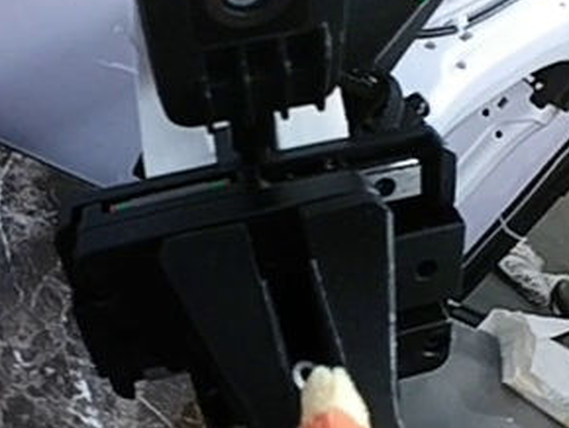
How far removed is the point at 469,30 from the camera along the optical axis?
0.332 metres

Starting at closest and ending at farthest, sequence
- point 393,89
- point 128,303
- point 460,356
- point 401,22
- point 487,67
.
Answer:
1. point 128,303
2. point 401,22
3. point 393,89
4. point 487,67
5. point 460,356

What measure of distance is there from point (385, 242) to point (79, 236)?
0.069 meters

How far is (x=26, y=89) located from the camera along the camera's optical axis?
666 millimetres

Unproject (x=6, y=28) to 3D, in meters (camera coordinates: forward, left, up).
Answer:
(0.629, 0.281, 0.191)

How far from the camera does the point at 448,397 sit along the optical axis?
732 millimetres

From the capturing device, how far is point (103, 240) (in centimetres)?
14.7

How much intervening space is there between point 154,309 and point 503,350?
79.2cm

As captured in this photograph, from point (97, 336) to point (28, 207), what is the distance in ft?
1.569

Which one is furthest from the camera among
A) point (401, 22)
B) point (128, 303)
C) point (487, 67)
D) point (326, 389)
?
point (487, 67)

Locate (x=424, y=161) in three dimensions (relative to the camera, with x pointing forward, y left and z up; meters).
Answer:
(0.169, -0.036, 0.013)

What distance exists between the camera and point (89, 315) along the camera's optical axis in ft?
0.505

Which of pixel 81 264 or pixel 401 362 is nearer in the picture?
pixel 81 264

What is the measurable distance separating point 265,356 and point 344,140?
0.216 feet

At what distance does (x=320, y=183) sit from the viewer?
155mm

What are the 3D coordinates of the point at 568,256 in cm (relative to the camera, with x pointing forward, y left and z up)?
(358.5, -160.7, -22.5)

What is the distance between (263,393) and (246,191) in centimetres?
5.1

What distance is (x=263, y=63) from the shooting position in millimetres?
126

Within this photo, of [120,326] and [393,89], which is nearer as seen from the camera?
[120,326]

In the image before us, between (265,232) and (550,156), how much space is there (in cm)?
70.1

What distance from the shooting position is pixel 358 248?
13.9 cm

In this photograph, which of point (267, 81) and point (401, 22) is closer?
point (267, 81)

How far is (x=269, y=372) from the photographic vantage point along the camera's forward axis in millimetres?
125
